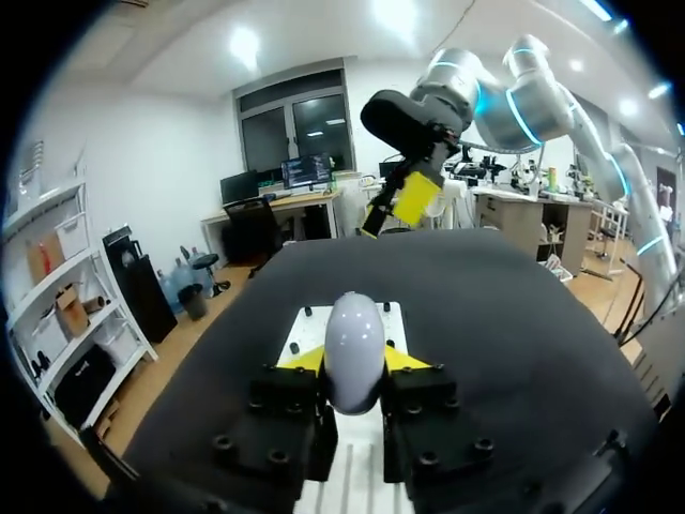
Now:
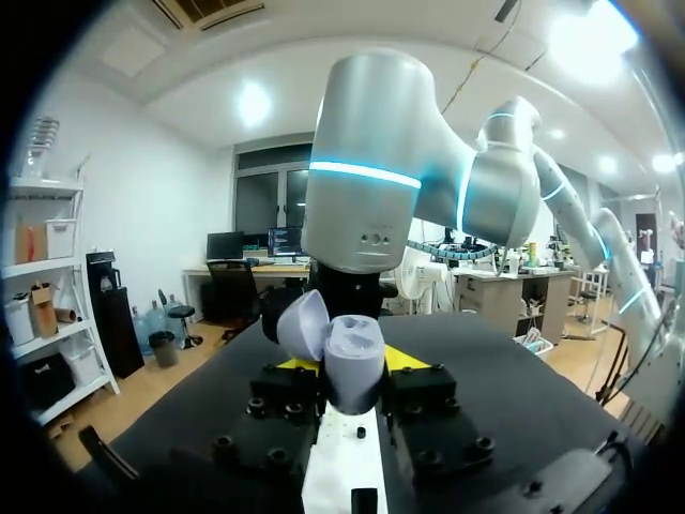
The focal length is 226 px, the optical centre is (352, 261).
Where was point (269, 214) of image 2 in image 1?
[279, 147]
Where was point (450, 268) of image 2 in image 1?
[469, 186]
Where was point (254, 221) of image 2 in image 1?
[265, 156]
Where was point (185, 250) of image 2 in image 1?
[200, 200]
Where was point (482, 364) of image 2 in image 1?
[504, 279]
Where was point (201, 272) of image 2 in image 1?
[220, 218]
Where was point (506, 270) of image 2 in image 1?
[526, 192]
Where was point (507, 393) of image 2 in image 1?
[530, 311]
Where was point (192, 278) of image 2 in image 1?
[211, 226]
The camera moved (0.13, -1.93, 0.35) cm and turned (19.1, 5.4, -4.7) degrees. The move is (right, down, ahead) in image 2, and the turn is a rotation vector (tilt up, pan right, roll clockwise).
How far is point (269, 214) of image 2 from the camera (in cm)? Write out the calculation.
Same point in image 1: (279, 147)
Lens distortion: too large to triangulate
Depth ≈ 303.0 cm
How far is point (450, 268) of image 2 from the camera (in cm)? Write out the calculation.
Same point in image 1: (469, 186)
Lens distortion: too large to triangulate
Depth ≈ 169.7 cm
